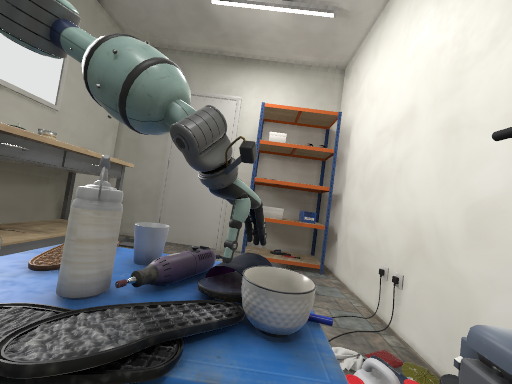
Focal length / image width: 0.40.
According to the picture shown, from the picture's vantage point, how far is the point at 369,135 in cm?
197.1

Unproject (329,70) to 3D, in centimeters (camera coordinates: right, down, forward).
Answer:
(98.7, -163.2, 294.1)

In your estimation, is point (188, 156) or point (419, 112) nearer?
point (188, 156)

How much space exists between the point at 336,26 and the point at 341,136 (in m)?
1.148

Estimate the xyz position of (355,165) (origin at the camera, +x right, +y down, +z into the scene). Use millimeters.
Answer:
(995, -265, 2189)

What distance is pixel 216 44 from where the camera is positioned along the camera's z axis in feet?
9.154

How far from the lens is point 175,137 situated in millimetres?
295

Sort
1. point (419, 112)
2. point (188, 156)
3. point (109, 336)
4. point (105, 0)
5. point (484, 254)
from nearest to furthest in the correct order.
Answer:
point (109, 336) → point (188, 156) → point (484, 254) → point (419, 112) → point (105, 0)

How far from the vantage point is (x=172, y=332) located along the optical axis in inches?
9.08

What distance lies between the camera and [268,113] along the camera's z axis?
2.714 m

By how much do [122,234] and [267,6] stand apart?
3.086 meters

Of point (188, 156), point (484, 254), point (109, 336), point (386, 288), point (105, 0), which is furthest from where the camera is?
point (105, 0)

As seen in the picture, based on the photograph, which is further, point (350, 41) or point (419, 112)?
point (350, 41)

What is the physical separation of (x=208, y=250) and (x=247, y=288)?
230 millimetres

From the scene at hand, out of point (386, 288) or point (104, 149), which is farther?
point (104, 149)

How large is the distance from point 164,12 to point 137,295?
10.076 ft

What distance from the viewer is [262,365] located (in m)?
0.230

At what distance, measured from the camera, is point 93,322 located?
231mm

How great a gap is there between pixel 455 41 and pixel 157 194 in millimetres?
3036

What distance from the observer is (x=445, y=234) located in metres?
1.044

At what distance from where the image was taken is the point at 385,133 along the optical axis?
1.705 m

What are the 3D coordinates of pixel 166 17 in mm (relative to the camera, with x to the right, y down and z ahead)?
(-1007, -1964, 2465)

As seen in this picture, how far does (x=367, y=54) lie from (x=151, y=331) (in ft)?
9.375
